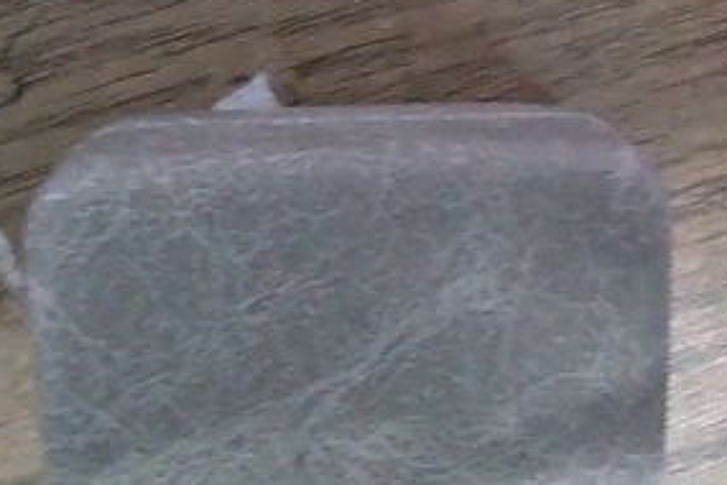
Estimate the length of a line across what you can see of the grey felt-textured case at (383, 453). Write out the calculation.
Actual size: about 6.4 cm
Edges: (47, 453), (661, 453)
Size in the image = 661 - 47 = 614 px
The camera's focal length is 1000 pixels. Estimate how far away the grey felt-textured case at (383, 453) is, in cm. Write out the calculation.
Distance = focal length * actual size / size in the image = 1000 * 6.4 / 614 = 10.4 cm
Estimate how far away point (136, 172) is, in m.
0.094
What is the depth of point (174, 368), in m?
0.097
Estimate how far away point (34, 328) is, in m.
0.095
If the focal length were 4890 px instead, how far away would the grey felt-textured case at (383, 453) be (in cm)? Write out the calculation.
Distance = focal length * actual size / size in the image = 4890 * 6.4 / 614 = 51.0 cm
